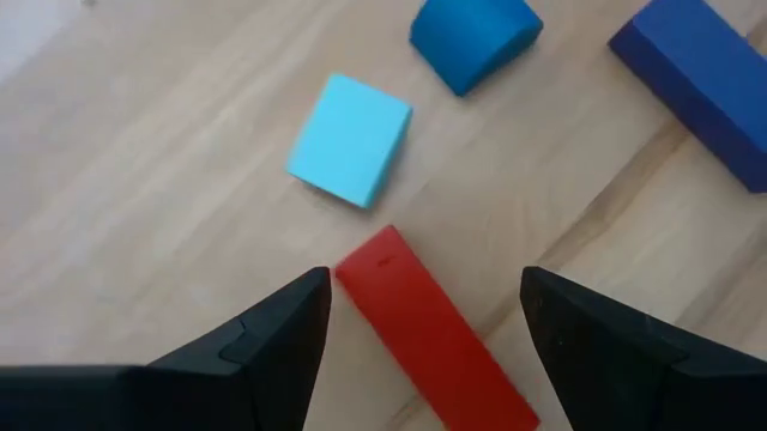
In the end effector's frame, what displacement reaches the red bar at 432,335?
It needs 0.4 cm right, 1.7 cm down and 0.1 cm forward.
Which direction and how far sideways to align the fingertips with the blue half-round at 473,40?
Just about 1.8 cm right.
How far to go forward till I'm level with the dark blue bar at 701,84?
It's 3.4 cm.
remaining gripper advance to the light blue cube at 350,139?
I'd say 2.6 cm.
So how far away from us is the blue half-round at 473,40 in this picture?
Somewhere near 12.4 cm.
How much up-down offset separates the blue half-round at 473,40 from the TCP's approach line in the tool frame?
Offset is 6.7 cm up.
Right or left: which way to slide the gripper toward the light blue cube at 350,139?
Looks like left.
What is the vertical displacement of the dark blue bar at 701,84 from the gripper axis in the gripper's own frame?
Offset is 5.4 cm up.
